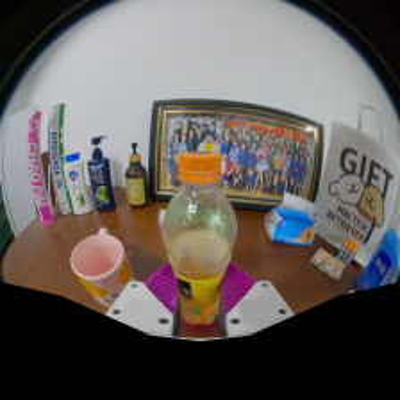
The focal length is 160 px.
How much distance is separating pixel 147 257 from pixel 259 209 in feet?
1.25

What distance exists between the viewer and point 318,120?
1.457 ft

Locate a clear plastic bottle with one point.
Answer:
[197,224]

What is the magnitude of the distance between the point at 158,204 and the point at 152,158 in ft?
0.52

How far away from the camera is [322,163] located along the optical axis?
0.42m

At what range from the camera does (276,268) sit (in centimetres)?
28.3

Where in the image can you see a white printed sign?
[356, 193]

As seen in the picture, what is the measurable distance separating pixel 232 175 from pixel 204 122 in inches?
7.79

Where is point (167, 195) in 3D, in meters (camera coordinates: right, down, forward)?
(-0.116, -0.012, 0.526)

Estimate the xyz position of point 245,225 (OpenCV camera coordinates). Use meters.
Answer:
(0.129, 0.077, 0.435)

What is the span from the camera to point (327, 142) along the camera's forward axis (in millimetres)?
466

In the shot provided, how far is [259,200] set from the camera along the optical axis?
0.50 meters

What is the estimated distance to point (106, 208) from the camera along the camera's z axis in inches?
17.41

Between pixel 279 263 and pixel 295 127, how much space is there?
1.432 ft

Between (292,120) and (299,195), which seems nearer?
(292,120)

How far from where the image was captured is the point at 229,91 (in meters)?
0.46

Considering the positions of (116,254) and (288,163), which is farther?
(288,163)

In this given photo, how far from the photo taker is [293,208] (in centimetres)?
33.8

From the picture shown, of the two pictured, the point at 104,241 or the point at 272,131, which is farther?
the point at 272,131
